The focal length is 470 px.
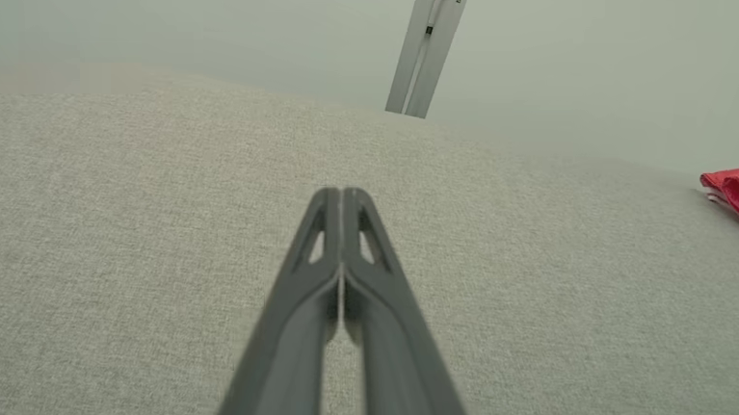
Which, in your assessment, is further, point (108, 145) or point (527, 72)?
point (527, 72)

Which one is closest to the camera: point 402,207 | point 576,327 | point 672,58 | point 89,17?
point 576,327

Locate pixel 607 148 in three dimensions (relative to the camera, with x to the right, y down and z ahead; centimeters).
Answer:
(46.0, -11.6, 94.8)

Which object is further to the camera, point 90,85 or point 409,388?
point 90,85

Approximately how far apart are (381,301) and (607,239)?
376mm

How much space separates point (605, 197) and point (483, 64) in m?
0.439

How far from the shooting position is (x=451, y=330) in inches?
10.91

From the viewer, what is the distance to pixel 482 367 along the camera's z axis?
0.265m

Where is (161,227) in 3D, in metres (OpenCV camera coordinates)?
(-0.127, 0.012, 0.280)

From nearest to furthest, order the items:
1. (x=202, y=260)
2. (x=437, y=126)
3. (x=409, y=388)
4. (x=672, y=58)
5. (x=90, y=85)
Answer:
(x=409, y=388) < (x=202, y=260) < (x=90, y=85) < (x=437, y=126) < (x=672, y=58)

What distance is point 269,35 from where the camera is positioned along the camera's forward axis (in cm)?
77.9

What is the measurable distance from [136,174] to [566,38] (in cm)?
76.0

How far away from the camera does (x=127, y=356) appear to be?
0.214 meters

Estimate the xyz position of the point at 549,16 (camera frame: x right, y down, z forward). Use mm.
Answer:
(302, -322, 799)

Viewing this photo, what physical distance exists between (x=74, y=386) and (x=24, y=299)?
2.23 inches

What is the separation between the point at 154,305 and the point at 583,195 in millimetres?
389

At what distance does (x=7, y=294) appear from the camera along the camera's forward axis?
0.717 feet

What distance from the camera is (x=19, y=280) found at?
0.741 ft

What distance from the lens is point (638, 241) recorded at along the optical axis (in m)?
0.413

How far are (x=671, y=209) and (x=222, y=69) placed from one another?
0.684 metres

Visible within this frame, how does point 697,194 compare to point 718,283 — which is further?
point 697,194

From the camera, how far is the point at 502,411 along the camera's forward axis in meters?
0.249

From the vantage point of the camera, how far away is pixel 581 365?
0.285m
